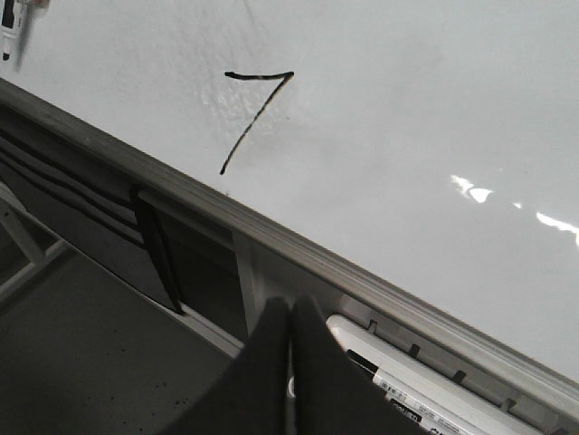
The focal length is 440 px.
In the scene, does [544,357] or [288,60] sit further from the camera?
[288,60]

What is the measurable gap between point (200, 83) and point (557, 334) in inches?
10.86

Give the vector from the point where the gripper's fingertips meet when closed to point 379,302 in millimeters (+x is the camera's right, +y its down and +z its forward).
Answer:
(53, 26, 157)

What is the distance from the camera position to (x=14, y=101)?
1.353ft

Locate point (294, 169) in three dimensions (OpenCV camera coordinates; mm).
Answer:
(1, -26, 297)

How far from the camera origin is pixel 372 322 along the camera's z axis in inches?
15.40

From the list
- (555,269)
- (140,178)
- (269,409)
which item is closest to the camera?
(269,409)

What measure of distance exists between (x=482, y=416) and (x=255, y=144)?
0.284 metres

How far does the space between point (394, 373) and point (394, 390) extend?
0.013 meters

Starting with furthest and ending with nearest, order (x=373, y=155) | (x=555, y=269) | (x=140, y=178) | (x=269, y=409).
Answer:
1. (x=140, y=178)
2. (x=373, y=155)
3. (x=555, y=269)
4. (x=269, y=409)

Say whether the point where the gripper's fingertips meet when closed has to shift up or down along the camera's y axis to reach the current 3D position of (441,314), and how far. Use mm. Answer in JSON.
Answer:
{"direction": "down", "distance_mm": 31}

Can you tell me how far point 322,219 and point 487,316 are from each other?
4.41 inches

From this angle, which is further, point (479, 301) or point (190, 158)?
point (190, 158)

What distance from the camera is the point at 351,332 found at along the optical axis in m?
0.406

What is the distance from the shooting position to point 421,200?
0.263 meters

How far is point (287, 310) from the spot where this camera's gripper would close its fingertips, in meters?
0.014

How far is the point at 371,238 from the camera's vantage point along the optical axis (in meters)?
0.278

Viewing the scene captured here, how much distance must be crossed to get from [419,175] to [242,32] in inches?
6.09

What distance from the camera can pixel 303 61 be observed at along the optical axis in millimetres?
288

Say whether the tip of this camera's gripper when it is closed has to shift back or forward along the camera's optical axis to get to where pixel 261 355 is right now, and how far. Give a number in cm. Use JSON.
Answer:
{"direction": "back", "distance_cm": 3.3}

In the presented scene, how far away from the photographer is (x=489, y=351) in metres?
0.251

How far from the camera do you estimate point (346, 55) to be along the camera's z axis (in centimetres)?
27.5

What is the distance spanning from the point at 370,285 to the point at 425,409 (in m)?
0.164

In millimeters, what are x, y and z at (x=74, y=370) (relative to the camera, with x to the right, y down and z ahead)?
(-535, 396, 1095)

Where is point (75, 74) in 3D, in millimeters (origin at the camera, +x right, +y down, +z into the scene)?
(-183, -112, 376)

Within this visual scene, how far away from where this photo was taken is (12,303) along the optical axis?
1.221 meters

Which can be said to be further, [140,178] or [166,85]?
[140,178]
